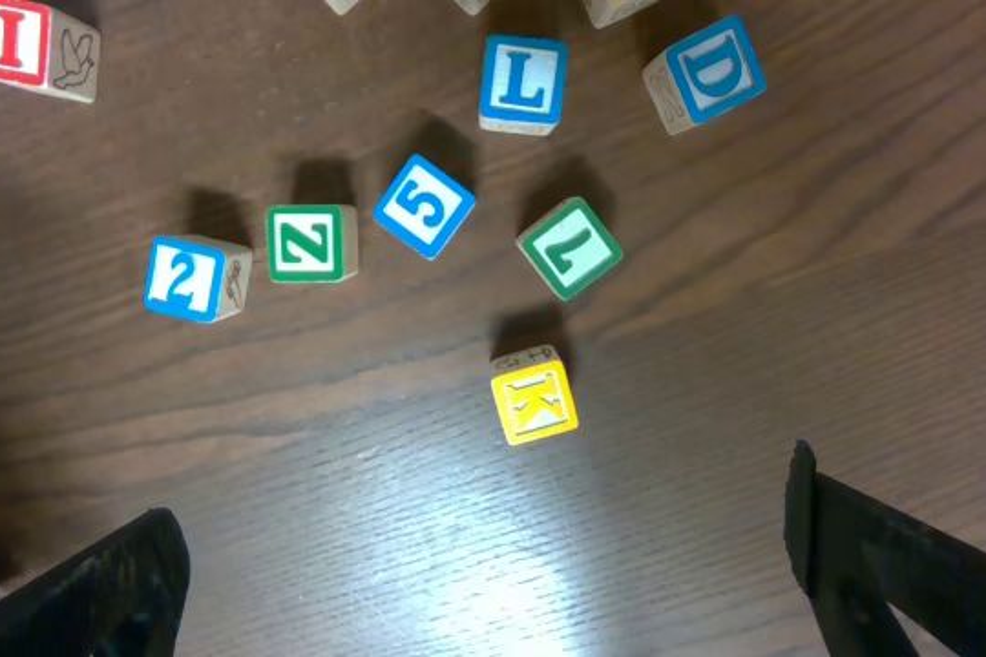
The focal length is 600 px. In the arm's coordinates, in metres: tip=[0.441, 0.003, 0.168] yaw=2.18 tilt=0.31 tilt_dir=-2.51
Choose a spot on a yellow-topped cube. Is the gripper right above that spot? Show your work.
Yellow-topped cube: at (530, 384)
Going straight down, the gripper lands at: (472, 355)
Error right in the image ≈ 0.024 m
Error up in the image ≈ -0.006 m
Image right, in the arm's axes = (cos(yaw), sin(yaw)) = (cos(2.18), sin(2.18)) = (-0.572, 0.820)
Image up, in the arm's axes = (-sin(yaw), cos(yaw)) = (-0.820, -0.572)
Move = error right · image right + error up · image up = 0.024 · (-0.572, 0.820) + (-0.006) · (-0.820, -0.572) = (-0.009, 0.023) m
Target = tip + move = (0.441, 0.003) + (-0.009, 0.023) = (0.432, 0.026) m
Distance to move = √((-0.009)² + 0.023²) = 0.025 m
Lined up (within 0.02 m)? 0.025 ≥ 0.02, so no
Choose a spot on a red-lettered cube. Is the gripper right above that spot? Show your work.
Red-lettered cube: at (33, 48)
Going straight down, the gripper lands at: (472, 355)
Error right in the image ≈ -0.165 m
Error up in the image ≈ 0.121 m
Image right, in the arm's axes = (cos(yaw), sin(yaw)) = (cos(2.18), sin(2.18)) = (-0.572, 0.820)
Image up, in the arm's axes = (-sin(yaw), cos(yaw)) = (-0.820, -0.572)
Move = error right · image right + error up · image up = -0.165 · (-0.572, 0.820) + 0.121 · (-0.820, -0.572) = (-0.005, -0.205) m
Target = tip + move = (0.441, 0.003) + (-0.005, -0.205) = (0.436, -0.202) m
Distance to move = √((-0.005)² + (-0.205)²) = 0.205 m
Lined up (within 0.02 m)? 0.205 ≥ 0.02, so no
